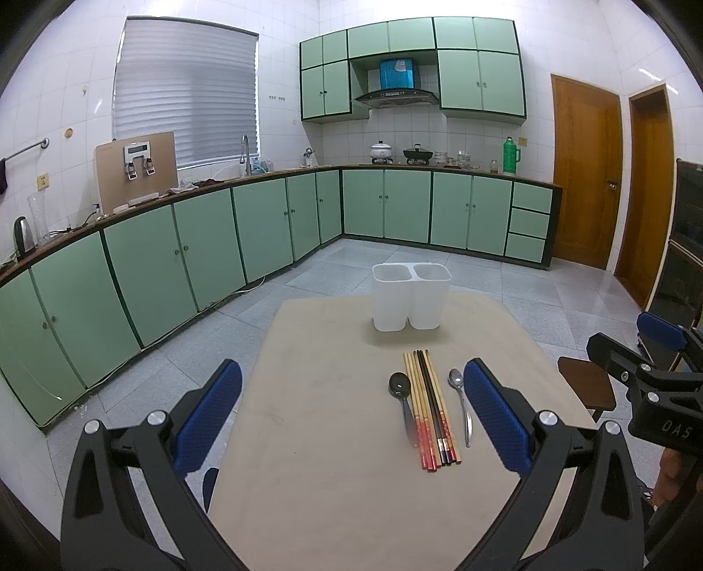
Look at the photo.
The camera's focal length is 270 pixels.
Q: I'm curious how wide the white two-compartment holder is. Measure in millimetres.
A: 139
Q: Give the depth of the black spoon at [399, 385] relative to the camera. Measure in millimetres.
A: 394
Q: Say the depth of the metal spoon at [455, 377]. Measure in millimetres.
A: 399
Q: Camera-to-white two-compartment holder range? Measure in millimetres.
A: 482
